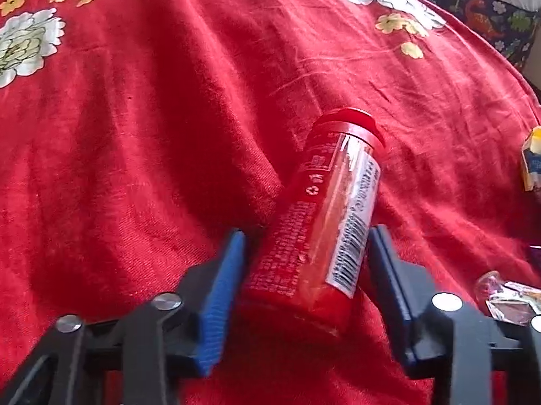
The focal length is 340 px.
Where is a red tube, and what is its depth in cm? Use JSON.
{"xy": [298, 288], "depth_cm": 8.7}
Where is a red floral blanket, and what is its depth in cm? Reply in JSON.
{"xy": [68, 139], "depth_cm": 13.6}
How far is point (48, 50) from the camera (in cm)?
18.2
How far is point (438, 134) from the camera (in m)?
0.183
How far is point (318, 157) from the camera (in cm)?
12.5
